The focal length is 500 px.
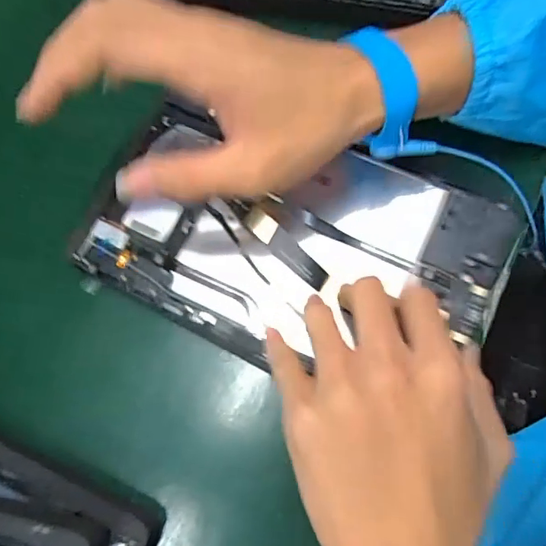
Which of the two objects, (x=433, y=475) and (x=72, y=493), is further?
(x=72, y=493)

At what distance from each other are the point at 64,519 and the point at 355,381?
0.178 metres

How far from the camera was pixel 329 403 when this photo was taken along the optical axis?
220mm

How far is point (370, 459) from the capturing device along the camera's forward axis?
0.212m

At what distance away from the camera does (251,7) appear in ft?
1.181

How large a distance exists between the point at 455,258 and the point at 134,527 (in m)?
0.240

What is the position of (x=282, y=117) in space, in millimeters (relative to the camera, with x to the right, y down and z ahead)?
(5, -75, 241)

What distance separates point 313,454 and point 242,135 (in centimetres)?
15.1

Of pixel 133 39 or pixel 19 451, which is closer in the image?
pixel 133 39

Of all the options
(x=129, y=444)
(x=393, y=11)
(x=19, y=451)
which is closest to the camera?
(x=19, y=451)

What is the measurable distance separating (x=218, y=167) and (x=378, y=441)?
0.147 meters

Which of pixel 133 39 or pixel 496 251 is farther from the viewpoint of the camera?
pixel 496 251

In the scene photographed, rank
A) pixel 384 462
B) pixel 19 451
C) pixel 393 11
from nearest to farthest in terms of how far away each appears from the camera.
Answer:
1. pixel 384 462
2. pixel 19 451
3. pixel 393 11

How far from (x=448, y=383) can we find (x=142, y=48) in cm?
20.0

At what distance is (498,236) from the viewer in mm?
303

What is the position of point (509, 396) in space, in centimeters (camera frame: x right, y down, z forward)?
(20.2, 10.6, 42.7)

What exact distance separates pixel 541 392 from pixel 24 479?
391 millimetres

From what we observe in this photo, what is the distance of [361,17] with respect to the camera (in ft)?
1.149

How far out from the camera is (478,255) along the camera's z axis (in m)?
0.302

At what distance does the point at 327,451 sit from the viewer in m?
0.215

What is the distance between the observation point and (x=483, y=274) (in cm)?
30.7

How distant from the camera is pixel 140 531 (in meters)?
0.271

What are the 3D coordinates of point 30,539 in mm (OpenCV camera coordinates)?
(-120, 132, 247)
